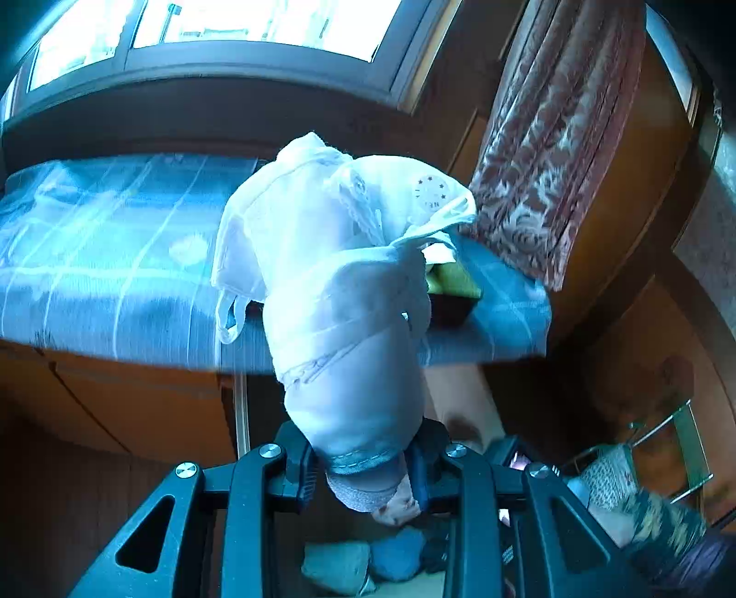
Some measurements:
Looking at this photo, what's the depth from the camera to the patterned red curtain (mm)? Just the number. 384
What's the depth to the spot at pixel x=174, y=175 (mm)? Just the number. 380
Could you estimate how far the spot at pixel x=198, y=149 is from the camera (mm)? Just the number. 443
